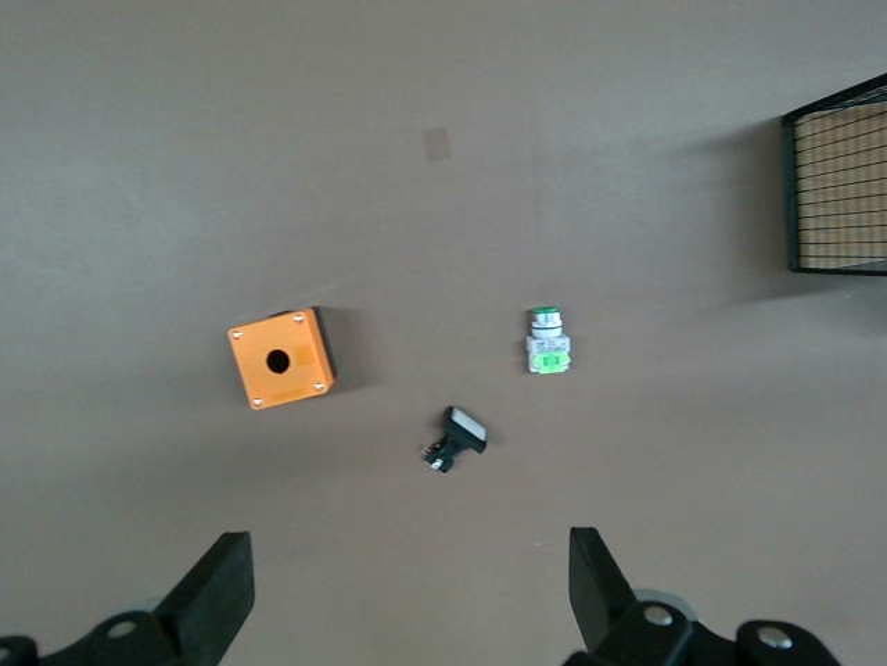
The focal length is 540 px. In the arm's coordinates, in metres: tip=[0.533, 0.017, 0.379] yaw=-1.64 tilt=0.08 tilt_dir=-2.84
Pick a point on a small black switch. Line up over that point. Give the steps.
Small black switch: at (458, 437)
Going straight down, the gripper lands at: (426, 337)
Gap right in the image ≈ 0.030 m
Gap up in the image ≈ -0.096 m
Image right, in the arm's axes = (cos(yaw), sin(yaw)) = (cos(-1.64), sin(-1.64)) = (-0.069, -0.998)
Image up, in the arm's axes = (-sin(yaw), cos(yaw)) = (0.998, -0.069)
Move = gap right × image right + gap up × image up = 0.030 × (-0.069, -0.998) + (-0.096) × (0.998, -0.069) = (-0.098, -0.023) m
New position = tip + move = (0.533, 0.017) + (-0.098, -0.023) = (0.435, -0.006) m
Distance to move = √((-0.098)² + (-0.023)²) = 0.101 m
Lined up before the move (within 0.02 m)? 0.101 ≥ 0.02, so no
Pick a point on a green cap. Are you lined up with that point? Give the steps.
Green cap: at (546, 342)
Going straight down, the gripper lands at: (426, 337)
Gap right in the image ≈ 0.119 m
Gap up in the image ≈ -0.004 m
Image right, in the arm's axes = (cos(yaw), sin(yaw)) = (cos(-1.64), sin(-1.64)) = (-0.069, -0.998)
Image up, in the arm's axes = (-sin(yaw), cos(yaw)) = (0.998, -0.069)
Move = gap right × image right + gap up × image up = 0.119 × (-0.069, -0.998) + (-0.004) × (0.998, -0.069) = (-0.012, -0.118) m
New position = tip + move = (0.533, 0.017) + (-0.012, -0.118) = (0.521, -0.101) m
Distance to move = √((-0.012)² + (-0.118)²) = 0.119 m
Lined up (within 0.02 m)? 0.119 ≥ 0.02, so no
